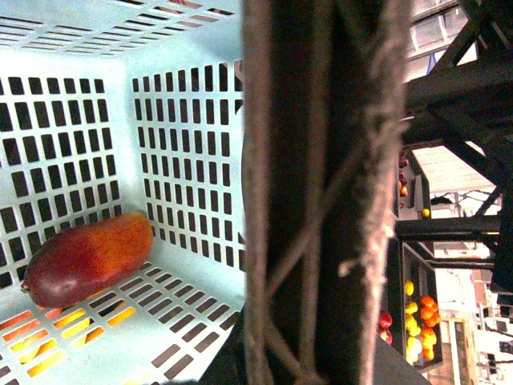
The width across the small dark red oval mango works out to 59mm.
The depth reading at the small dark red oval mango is 266mm.
